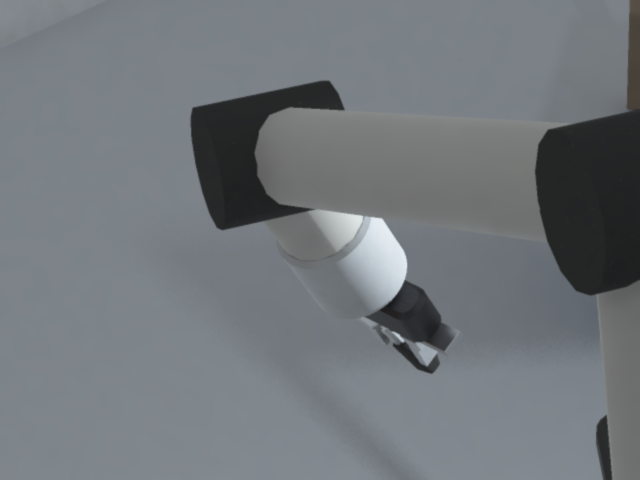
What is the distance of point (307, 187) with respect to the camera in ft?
3.27

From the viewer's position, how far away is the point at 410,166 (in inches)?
35.72

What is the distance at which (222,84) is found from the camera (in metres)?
4.09

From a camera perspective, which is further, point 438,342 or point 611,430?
point 438,342

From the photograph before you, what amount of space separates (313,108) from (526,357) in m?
2.18

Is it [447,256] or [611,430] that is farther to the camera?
[447,256]

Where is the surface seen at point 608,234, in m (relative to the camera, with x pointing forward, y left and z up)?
(0.758, -0.117, 0.002)

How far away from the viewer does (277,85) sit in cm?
406.8

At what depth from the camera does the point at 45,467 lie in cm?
302.2

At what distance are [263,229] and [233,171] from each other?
2548mm

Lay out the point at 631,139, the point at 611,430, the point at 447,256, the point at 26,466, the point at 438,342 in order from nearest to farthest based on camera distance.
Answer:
the point at 631,139, the point at 611,430, the point at 438,342, the point at 26,466, the point at 447,256

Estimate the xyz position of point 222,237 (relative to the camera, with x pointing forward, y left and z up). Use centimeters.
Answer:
(356.7, 18.5, 0.5)

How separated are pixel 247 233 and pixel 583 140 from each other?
2814 millimetres

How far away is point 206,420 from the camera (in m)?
3.10

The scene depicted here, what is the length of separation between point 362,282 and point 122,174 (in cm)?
269.9

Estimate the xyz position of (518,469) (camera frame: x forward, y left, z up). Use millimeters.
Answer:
(2942, -311, -360)

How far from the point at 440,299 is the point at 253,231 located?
0.43m

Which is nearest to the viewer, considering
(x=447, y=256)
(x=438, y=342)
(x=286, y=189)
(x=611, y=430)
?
(x=611, y=430)

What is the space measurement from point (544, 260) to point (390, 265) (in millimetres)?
2319

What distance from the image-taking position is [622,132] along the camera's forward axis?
0.77m

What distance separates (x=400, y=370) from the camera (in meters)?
3.18

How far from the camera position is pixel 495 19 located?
14.001 feet

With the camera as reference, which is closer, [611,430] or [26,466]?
[611,430]
